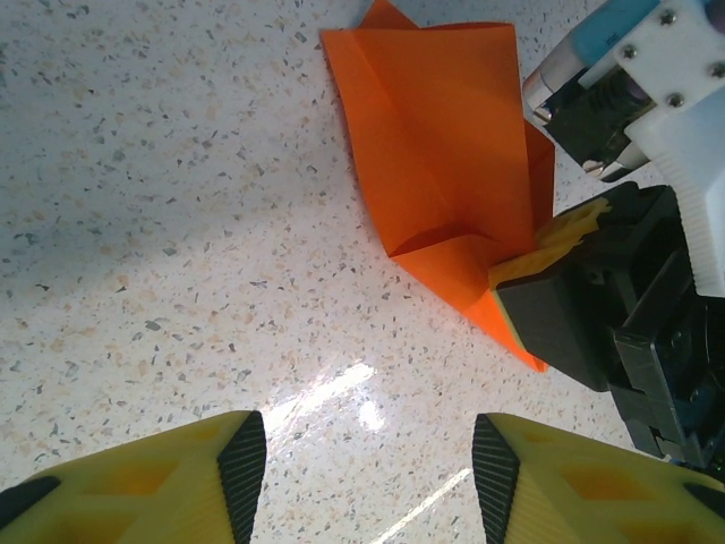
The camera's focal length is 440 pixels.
Q1. Measure the straight-line distance from the spot at pixel 508,258 to the plane located at 442,159.
A1. About 0.054 m

Q2. the spot at pixel 705,62 or the spot at pixel 351,467 nearer to camera
A2. The spot at pixel 705,62

Q3. the depth at the plane located at 442,159?
A3. About 0.193 m

Q4. Which is closer: the spot at pixel 548,253, the spot at pixel 705,298?
A4. The spot at pixel 705,298

